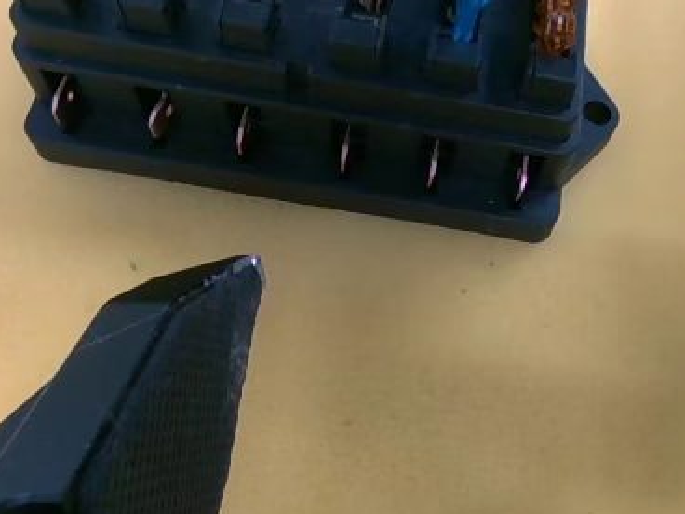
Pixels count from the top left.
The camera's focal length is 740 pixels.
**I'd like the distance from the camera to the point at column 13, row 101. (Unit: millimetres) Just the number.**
143

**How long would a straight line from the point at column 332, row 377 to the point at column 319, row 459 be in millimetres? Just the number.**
13

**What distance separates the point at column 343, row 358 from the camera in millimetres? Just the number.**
122

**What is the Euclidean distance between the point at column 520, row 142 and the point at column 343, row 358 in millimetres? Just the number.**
46

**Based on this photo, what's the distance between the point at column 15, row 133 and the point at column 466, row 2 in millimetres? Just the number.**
86

